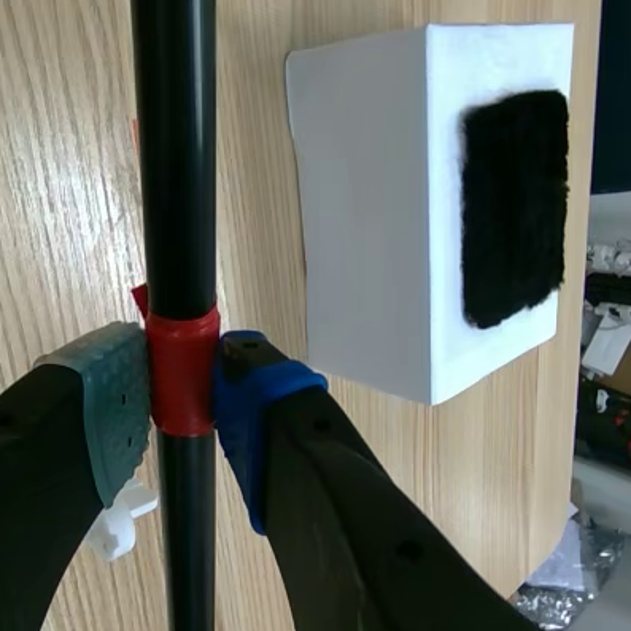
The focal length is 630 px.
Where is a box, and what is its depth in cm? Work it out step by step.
Position in the image: (377, 102)
Opposite edges: (428, 26), (433, 402)
Apparent size = sqrt((433 - 428)**2 + (402 - 26)**2) = 376 px
Physical size ~ 15.1 cm
Depth = focal length * physical size / apparent size = 630 * 15.1 / 376 = 25.3 cm
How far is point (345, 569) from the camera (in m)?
0.07
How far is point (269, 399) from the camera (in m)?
0.09
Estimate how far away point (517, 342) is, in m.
0.30
